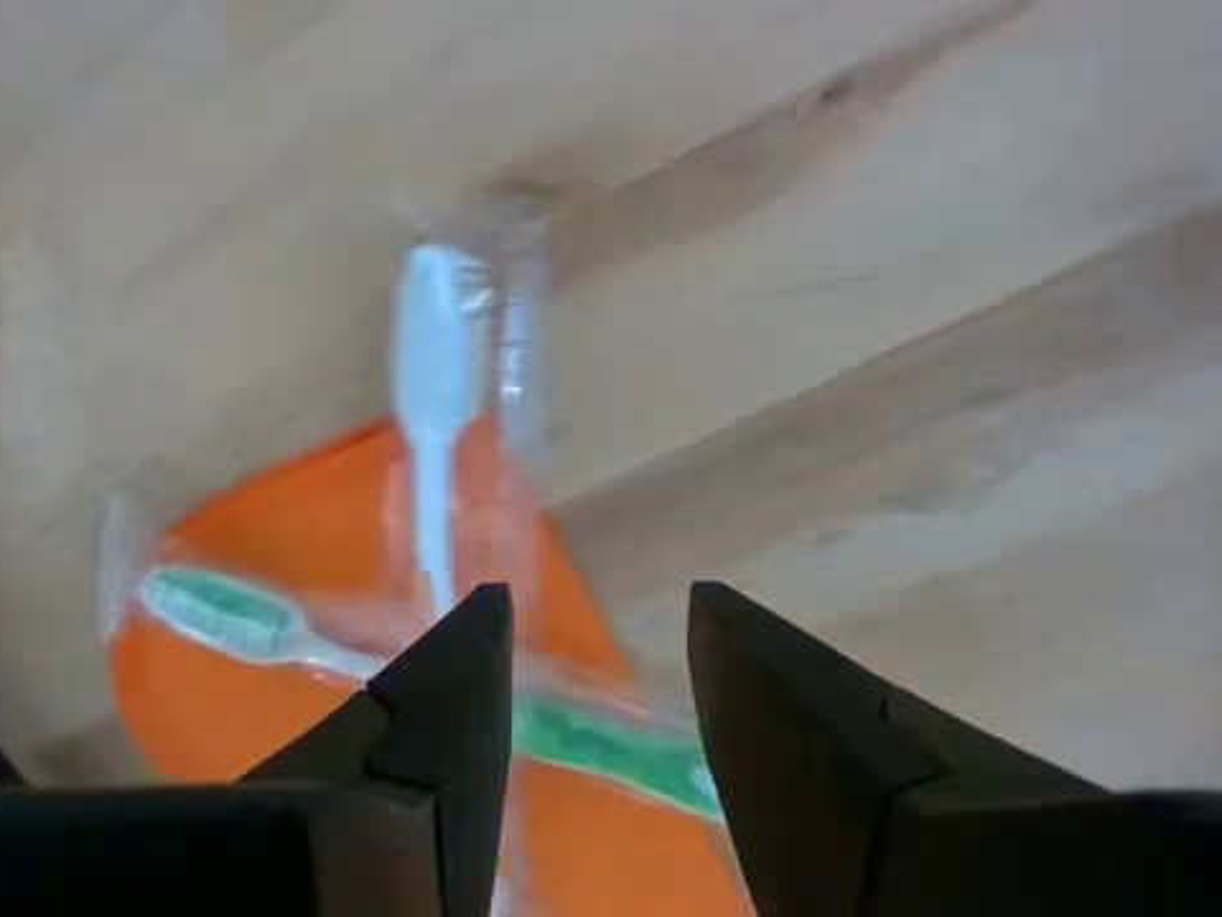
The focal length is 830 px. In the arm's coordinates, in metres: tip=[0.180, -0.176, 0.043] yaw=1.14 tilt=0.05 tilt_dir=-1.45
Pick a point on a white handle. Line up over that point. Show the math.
White handle: pixel (439, 421)
Where the gripper would land: (584, 470)
Offset right in the image ≈ -0.027 m
Offset up in the image ≈ 0.010 m
Image right, in the arm's axes = (cos(yaw), sin(yaw)) = (cos(1.14), sin(1.14)) = (0.418, 0.909)
Image up, in the arm's axes = (-sin(yaw), cos(yaw)) = (-0.909, 0.418)
Move = offset right * image right + offset up * image up = -0.027 * (0.418, 0.909) + 0.010 * (-0.909, 0.418) = (-0.020, -0.020) m
Goal = tip + move = (0.180, -0.176) + (-0.020, -0.020) = (0.160, -0.196) m
Distance to move = sqrt((-0.020)^2 + (-0.020)^2) = 0.028 m
Lined up before the move (within 0.02 m)? 0.028 >= 0.02, so no
